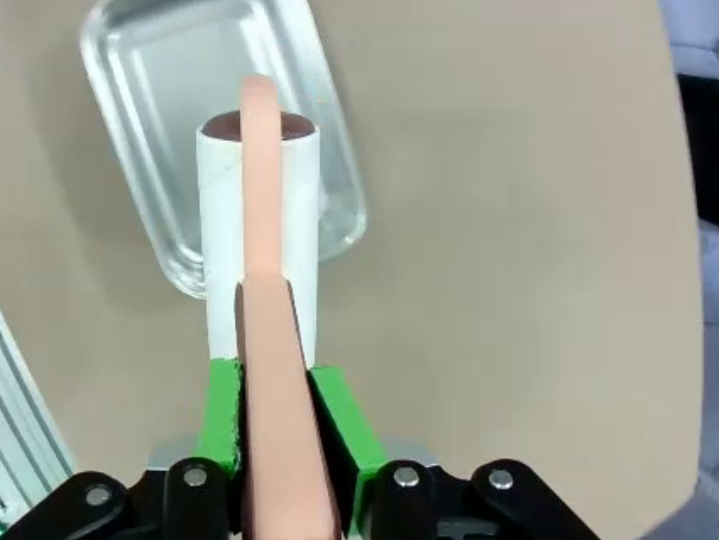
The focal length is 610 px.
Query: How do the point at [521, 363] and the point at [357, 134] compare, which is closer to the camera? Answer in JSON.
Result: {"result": "point at [357, 134]"}
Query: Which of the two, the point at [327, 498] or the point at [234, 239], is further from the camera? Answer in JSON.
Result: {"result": "point at [234, 239]"}
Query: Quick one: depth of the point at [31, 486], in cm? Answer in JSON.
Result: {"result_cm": 53.4}
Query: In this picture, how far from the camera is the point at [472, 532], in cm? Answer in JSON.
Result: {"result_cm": 11.1}
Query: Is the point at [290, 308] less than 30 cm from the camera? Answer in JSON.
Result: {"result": true}
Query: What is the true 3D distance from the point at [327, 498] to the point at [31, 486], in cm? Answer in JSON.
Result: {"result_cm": 55.4}
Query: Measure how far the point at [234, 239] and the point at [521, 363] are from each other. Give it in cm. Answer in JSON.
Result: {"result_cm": 35.5}
